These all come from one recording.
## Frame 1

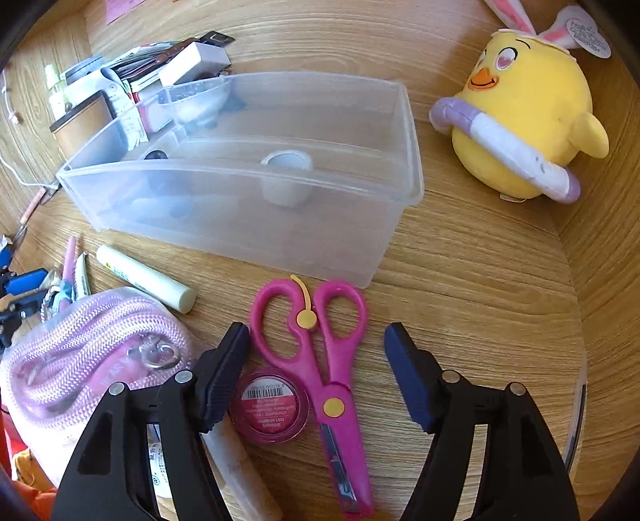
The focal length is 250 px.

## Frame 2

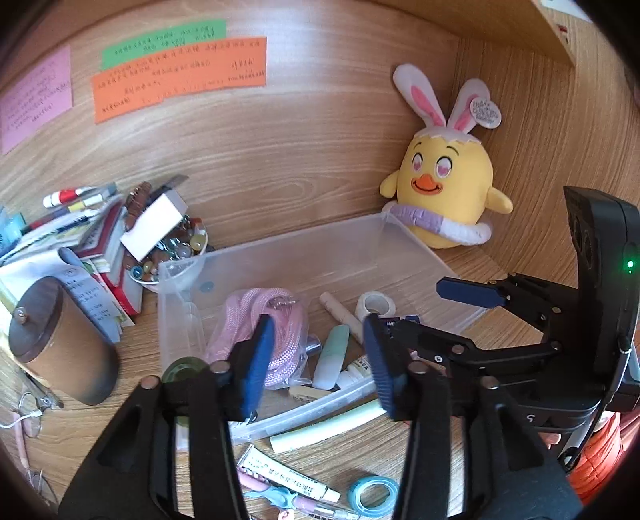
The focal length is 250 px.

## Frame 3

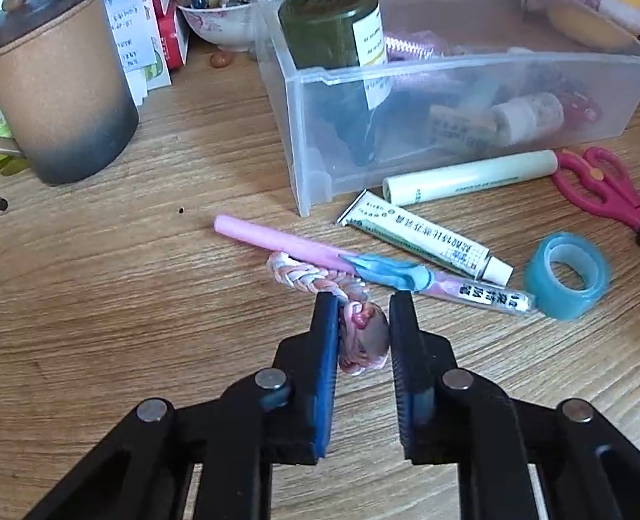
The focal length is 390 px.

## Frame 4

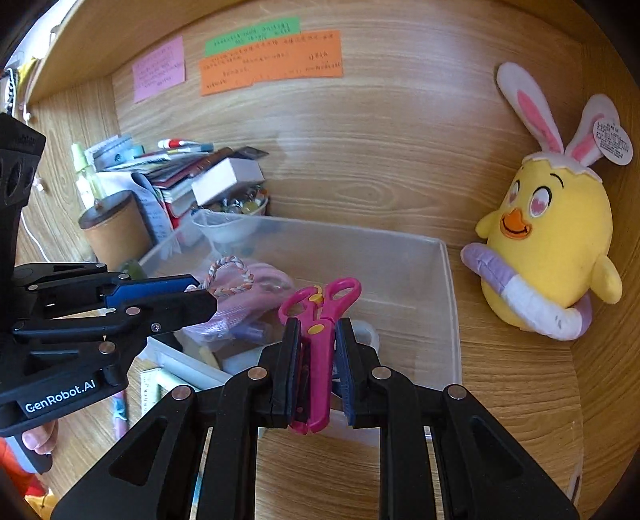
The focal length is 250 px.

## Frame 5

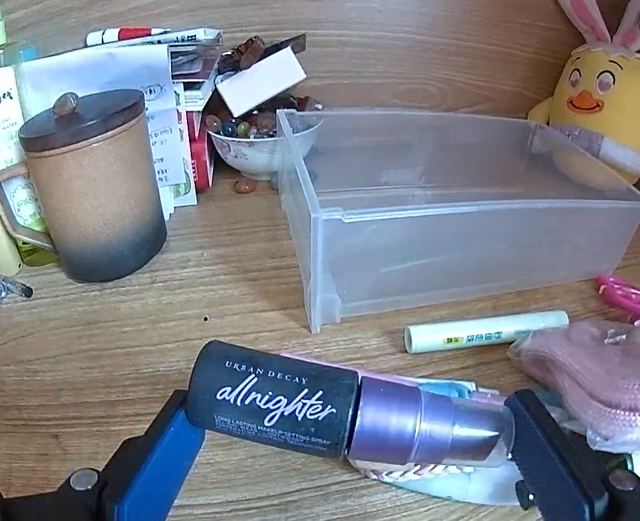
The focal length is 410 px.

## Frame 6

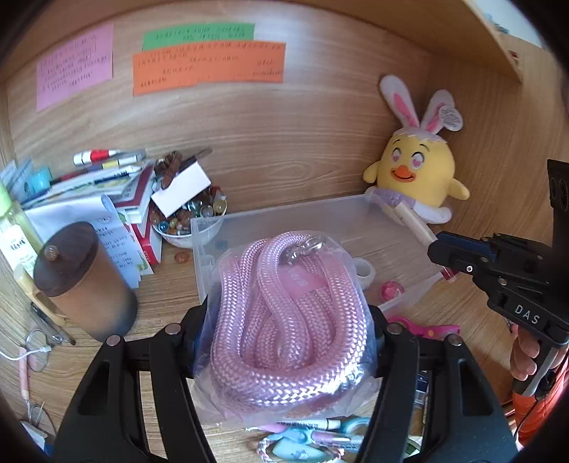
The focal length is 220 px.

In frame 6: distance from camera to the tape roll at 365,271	10.0 in
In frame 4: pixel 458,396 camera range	2.4 in
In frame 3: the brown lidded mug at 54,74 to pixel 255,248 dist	5.7 in
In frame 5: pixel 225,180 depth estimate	14.8 in
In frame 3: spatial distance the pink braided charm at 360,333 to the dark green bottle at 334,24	4.3 in
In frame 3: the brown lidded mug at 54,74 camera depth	6.1 in
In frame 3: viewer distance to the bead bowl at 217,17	9.5 in
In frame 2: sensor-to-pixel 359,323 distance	9.2 in
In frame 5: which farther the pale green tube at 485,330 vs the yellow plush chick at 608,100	the yellow plush chick
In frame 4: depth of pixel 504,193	9.2 in
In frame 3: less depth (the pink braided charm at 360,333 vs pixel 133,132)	the pink braided charm at 360,333
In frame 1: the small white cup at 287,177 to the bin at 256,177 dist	0.5 in
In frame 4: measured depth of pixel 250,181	11.7 in
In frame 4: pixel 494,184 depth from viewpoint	9.2 in
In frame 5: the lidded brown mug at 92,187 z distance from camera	8.5 in
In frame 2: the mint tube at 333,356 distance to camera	7.8 in
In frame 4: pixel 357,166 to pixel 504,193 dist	7.7 in
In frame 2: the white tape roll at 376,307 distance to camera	9.7 in
